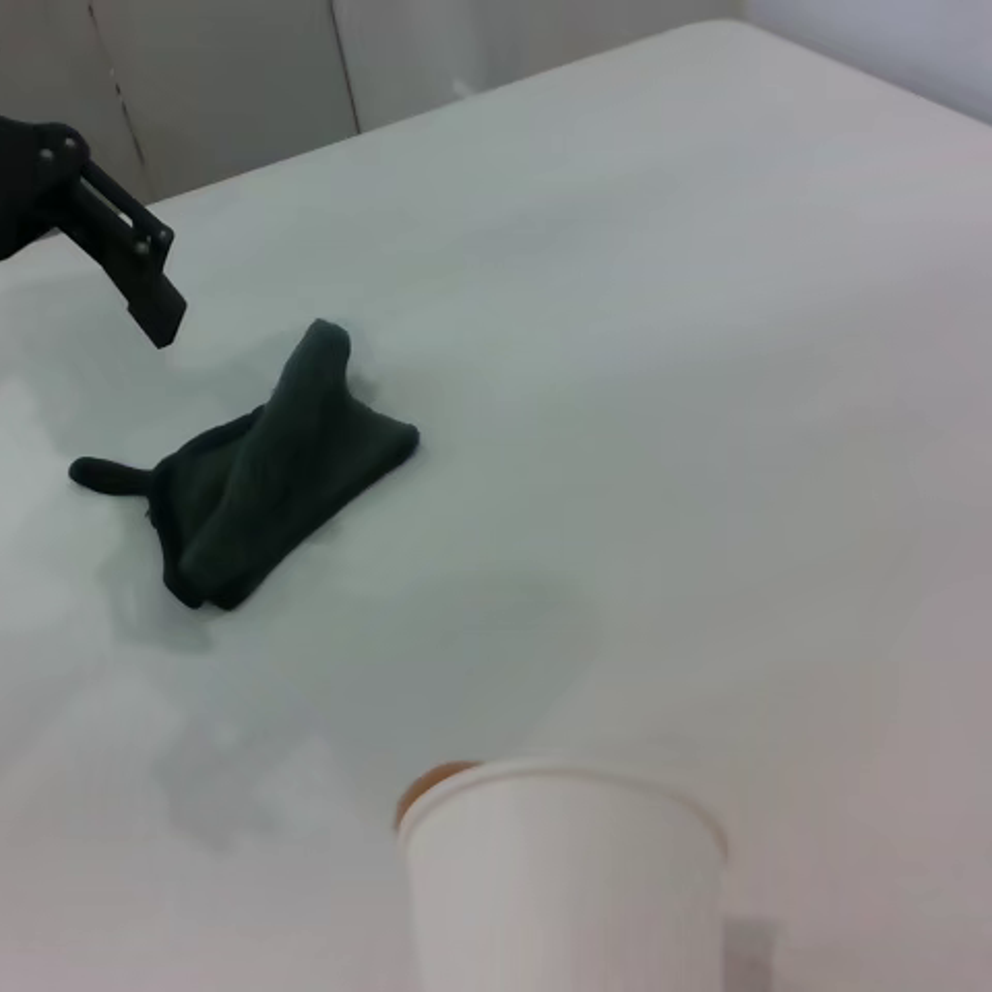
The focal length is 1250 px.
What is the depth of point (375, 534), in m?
0.453
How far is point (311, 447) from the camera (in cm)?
47.0
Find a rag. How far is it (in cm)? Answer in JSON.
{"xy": [267, 474], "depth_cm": 45.8}
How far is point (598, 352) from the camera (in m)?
0.510
